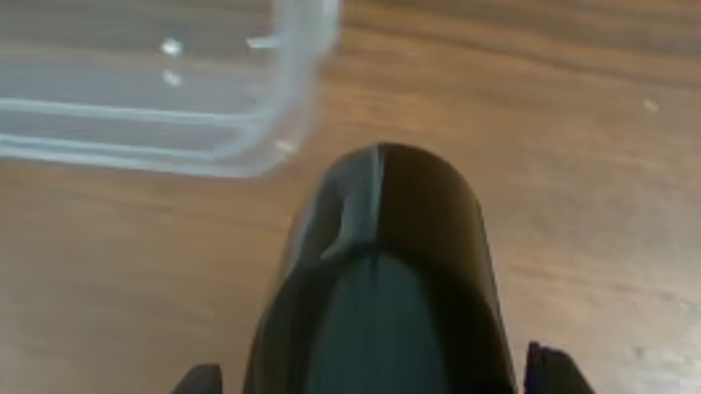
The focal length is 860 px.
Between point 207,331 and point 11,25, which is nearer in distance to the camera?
point 11,25

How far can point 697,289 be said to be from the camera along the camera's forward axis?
0.291 meters

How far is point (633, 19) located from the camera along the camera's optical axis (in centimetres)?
26.7

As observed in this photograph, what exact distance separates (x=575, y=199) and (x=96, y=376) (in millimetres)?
195

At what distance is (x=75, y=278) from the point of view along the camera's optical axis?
0.332 m

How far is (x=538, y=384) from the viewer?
0.287 ft

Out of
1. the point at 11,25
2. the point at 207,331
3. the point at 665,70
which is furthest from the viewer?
the point at 207,331

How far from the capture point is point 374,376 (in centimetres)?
8.6

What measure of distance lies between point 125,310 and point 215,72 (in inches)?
3.98

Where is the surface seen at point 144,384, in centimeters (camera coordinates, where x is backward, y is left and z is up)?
(-34.1, 8.0, -7.2)

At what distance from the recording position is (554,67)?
27.6 cm

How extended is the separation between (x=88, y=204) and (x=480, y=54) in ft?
0.507

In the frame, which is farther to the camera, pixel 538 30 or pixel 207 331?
pixel 207 331

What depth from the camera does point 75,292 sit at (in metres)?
0.334

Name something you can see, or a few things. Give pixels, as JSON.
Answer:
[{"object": "dark cylinder", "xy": [387, 260]}]

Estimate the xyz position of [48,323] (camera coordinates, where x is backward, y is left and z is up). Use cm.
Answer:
(-34.0, 11.8, -4.9)

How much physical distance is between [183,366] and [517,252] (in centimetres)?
13.4

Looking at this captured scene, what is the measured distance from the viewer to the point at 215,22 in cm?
29.0
